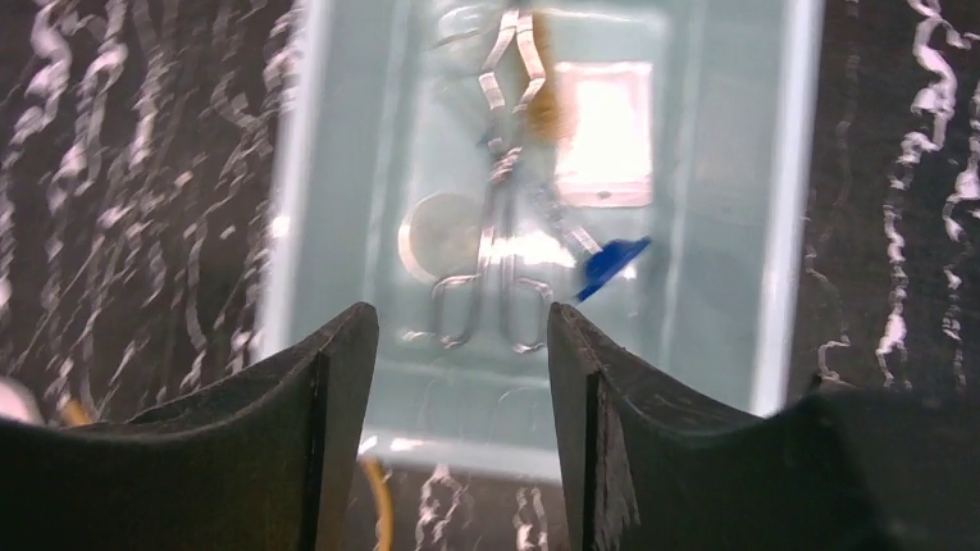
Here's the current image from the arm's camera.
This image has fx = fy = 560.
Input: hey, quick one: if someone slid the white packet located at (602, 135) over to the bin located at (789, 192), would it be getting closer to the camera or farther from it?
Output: closer
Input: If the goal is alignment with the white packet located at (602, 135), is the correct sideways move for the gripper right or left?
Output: right
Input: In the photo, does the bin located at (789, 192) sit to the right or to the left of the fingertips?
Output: right
